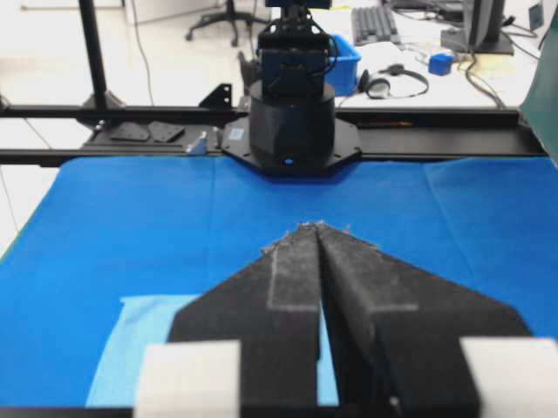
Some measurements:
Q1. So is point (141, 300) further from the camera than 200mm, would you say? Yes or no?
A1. yes

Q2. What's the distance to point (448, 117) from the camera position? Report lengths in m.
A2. 0.796m

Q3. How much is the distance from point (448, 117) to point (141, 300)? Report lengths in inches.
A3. 20.2in

